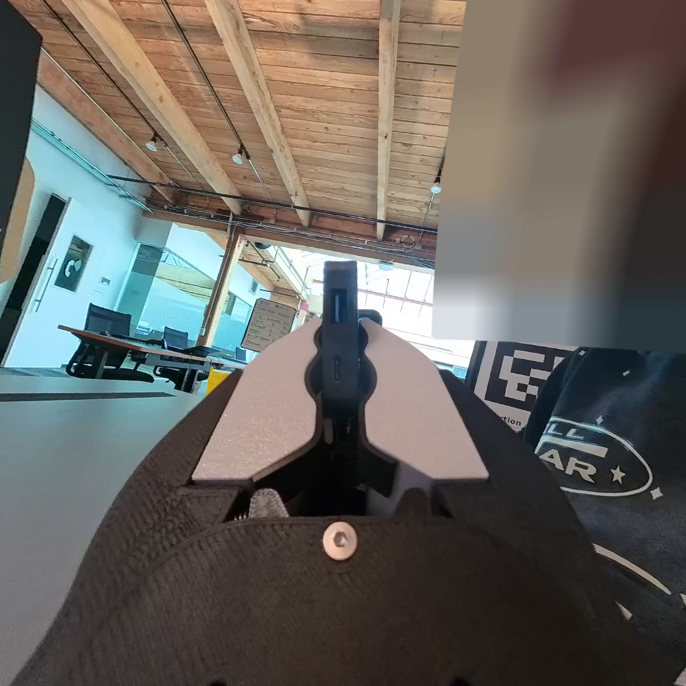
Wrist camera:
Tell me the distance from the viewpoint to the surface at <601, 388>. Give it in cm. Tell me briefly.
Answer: In this image, the depth of the surface at <601, 388> is roughly 26.4 cm.
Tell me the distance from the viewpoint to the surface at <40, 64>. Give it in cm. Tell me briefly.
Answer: In this image, the depth of the surface at <40, 64> is roughly 305.0 cm.
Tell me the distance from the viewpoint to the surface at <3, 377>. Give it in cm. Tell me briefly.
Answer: In this image, the depth of the surface at <3, 377> is roughly 53.5 cm.
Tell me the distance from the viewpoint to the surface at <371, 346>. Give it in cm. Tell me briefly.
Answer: In this image, the depth of the surface at <371, 346> is roughly 10.5 cm.
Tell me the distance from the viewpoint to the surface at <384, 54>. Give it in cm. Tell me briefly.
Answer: In this image, the depth of the surface at <384, 54> is roughly 205.7 cm.
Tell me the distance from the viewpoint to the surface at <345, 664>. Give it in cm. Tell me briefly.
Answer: In this image, the depth of the surface at <345, 664> is roughly 3.8 cm.
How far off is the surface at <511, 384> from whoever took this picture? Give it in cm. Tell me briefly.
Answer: From the lens, the surface at <511, 384> is about 63.5 cm away.
